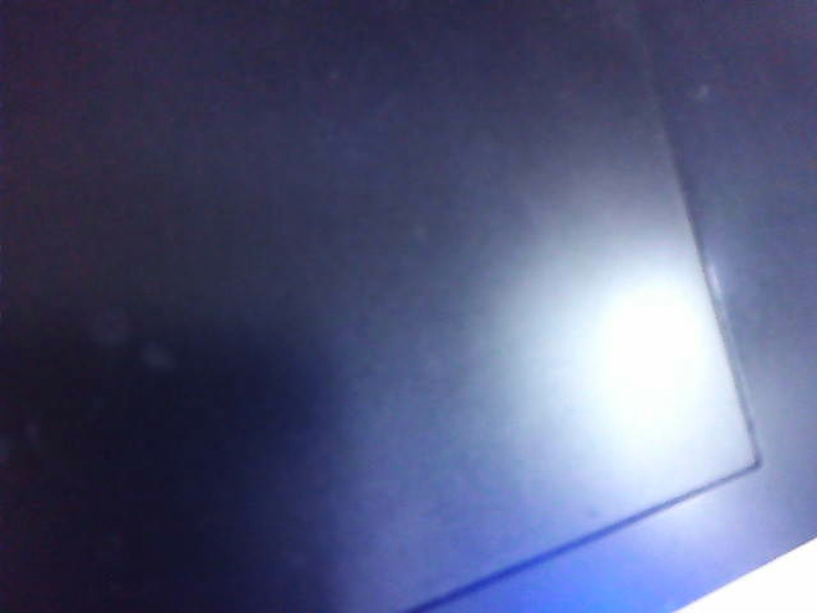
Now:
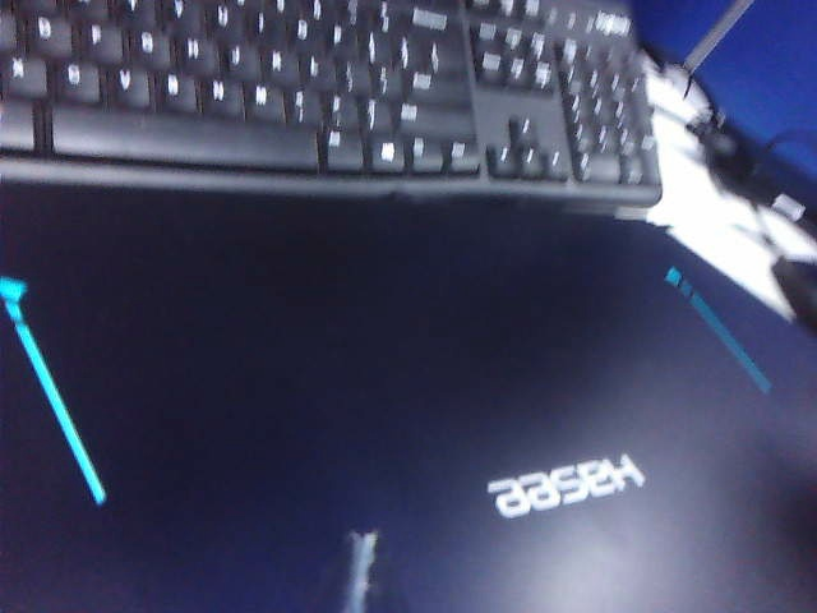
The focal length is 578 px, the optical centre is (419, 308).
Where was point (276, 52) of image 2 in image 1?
out of view
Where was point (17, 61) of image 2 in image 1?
out of view
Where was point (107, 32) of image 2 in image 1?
out of view
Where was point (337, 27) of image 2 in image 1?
out of view
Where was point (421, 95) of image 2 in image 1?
out of view
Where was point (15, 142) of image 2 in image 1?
out of view
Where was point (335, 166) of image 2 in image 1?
out of view
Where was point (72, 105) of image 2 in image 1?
out of view
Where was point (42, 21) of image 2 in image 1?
out of view
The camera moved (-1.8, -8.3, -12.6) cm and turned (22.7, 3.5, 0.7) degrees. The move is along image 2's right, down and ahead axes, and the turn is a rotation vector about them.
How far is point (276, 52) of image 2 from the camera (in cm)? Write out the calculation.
Match in image 1: out of view, so can't triangulate
Estimated depth ≈ 28.3 cm
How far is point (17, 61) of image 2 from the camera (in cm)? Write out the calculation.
Match in image 1: out of view, so can't triangulate
Estimated depth ≈ 23.2 cm
